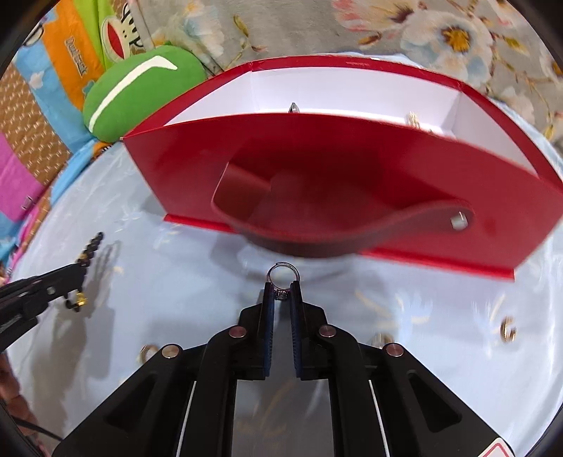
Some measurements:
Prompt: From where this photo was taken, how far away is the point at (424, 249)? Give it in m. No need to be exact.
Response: 0.12 m.

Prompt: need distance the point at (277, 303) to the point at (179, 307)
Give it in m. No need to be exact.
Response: 0.07 m.

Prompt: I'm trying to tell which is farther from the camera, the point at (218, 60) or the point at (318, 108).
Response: The point at (218, 60).

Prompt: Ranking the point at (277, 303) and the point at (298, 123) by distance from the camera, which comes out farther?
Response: The point at (277, 303).

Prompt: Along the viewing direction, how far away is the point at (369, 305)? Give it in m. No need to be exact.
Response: 0.12 m.

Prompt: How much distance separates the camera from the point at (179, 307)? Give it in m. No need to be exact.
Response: 0.13 m.

